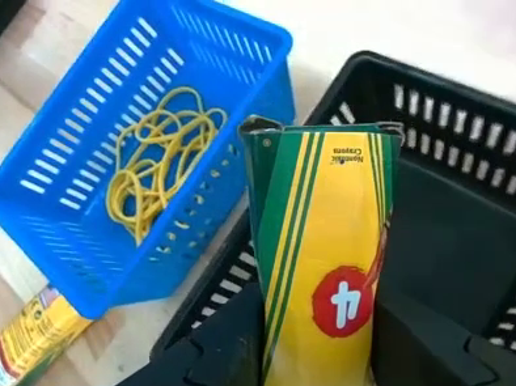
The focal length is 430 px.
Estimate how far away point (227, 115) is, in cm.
24.6
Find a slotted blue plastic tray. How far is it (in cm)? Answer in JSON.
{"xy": [168, 45], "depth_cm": 25.5}
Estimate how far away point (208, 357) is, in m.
0.068
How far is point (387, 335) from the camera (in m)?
0.087
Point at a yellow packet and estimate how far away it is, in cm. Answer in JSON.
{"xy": [18, 353], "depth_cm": 23.4}
